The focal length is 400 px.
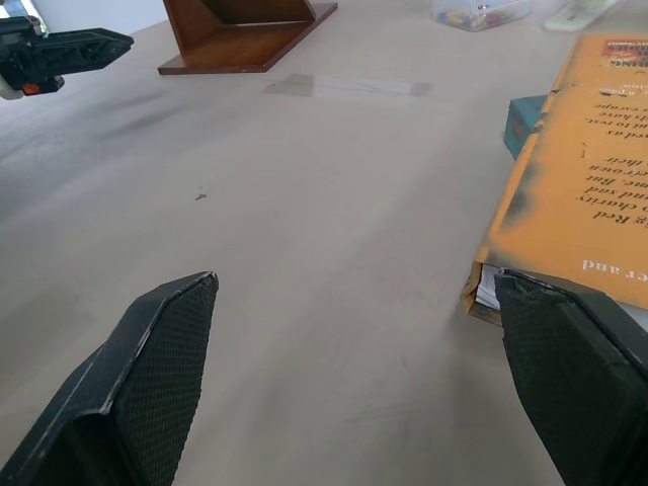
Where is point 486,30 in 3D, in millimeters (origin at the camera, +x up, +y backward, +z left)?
(248, -461, -195)

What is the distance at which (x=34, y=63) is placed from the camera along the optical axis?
0.362m

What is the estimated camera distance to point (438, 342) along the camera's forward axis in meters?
0.168

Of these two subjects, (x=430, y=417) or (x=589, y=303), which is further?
(x=430, y=417)

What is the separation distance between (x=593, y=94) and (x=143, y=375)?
24.7 cm

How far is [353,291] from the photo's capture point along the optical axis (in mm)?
198

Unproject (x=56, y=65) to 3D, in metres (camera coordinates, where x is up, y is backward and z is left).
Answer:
(0.166, -0.369, 0.246)

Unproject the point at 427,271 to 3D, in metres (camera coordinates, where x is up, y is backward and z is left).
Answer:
(-0.015, -0.201, -0.055)

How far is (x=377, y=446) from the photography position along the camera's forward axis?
13.8cm

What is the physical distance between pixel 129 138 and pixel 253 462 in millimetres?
345

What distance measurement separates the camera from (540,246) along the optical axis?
133 millimetres

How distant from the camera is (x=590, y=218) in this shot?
14.0 cm

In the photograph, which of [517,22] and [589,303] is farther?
[517,22]

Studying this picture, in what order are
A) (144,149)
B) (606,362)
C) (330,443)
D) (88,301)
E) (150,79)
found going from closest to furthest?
(606,362), (330,443), (88,301), (144,149), (150,79)

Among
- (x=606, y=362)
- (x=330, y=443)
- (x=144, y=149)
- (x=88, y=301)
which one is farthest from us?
(x=144, y=149)

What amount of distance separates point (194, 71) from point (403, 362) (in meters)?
0.466

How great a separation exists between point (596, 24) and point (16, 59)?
1.916 ft

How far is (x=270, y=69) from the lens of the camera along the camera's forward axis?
1.540 feet

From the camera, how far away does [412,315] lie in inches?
7.16

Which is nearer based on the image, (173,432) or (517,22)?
(173,432)

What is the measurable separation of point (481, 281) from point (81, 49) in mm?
406

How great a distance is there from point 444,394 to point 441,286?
0.058 m

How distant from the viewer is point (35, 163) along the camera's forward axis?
0.374 m
